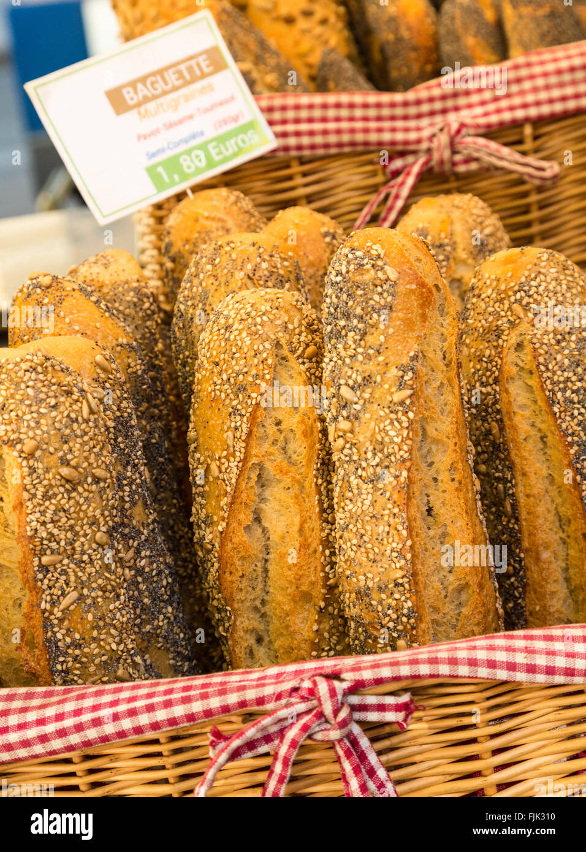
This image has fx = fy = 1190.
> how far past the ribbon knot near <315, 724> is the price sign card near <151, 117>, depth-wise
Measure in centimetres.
26.0
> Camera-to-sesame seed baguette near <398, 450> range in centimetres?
58.6
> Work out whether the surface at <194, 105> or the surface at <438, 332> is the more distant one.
surface at <194, 105>
